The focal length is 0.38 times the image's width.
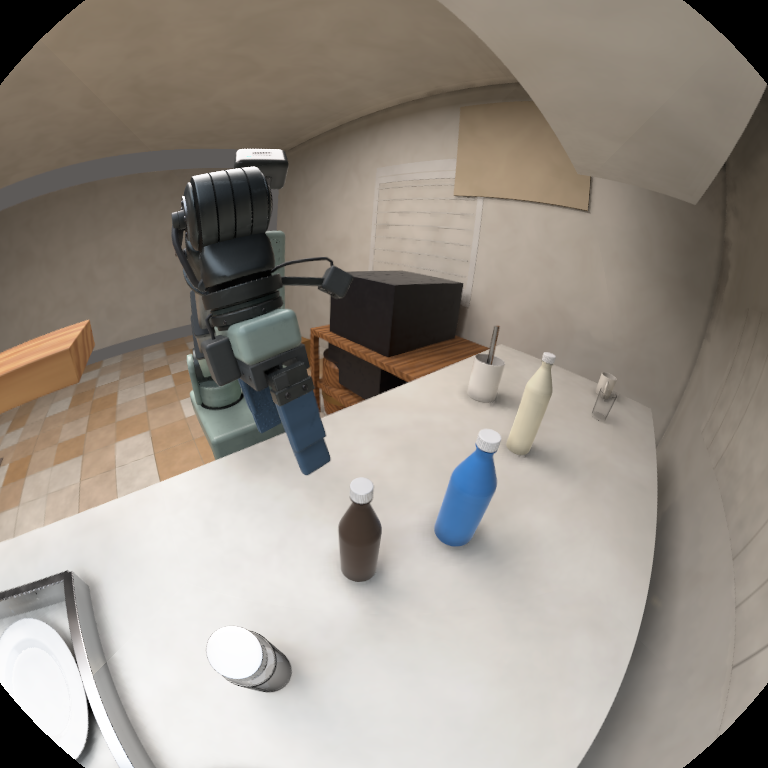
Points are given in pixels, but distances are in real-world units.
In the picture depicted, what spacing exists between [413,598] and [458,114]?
272.7cm

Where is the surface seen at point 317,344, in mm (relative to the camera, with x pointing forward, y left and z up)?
(2120, 492, 292)

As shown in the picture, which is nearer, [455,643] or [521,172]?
[455,643]

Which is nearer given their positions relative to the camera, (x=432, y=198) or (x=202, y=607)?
(x=202, y=607)

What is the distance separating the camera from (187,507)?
0.436m

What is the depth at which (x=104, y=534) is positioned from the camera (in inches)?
12.51

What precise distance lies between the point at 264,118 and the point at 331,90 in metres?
0.959

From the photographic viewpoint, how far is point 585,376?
158.9 cm

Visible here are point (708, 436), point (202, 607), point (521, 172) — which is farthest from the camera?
point (521, 172)

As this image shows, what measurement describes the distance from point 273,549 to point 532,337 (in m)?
1.927

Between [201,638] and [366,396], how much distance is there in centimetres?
173.1

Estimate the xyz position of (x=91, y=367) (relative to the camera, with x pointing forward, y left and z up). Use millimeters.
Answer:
(2685, 4159, 235)

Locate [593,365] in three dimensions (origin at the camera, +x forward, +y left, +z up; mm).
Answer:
(1531, -1329, 117)

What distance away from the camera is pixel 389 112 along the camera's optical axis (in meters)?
1.918

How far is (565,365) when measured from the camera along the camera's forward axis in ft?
5.502

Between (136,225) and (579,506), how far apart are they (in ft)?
18.854

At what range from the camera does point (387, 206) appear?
233.4 cm

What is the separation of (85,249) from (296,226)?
11.727ft

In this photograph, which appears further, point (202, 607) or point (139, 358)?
point (139, 358)

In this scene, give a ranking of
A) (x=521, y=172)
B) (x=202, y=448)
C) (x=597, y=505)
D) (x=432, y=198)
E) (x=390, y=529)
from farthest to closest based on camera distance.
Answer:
(x=432, y=198) > (x=202, y=448) > (x=521, y=172) > (x=597, y=505) > (x=390, y=529)

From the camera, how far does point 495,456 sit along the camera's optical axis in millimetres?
661

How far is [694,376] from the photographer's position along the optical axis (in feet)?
3.219

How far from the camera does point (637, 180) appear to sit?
2.090 feet
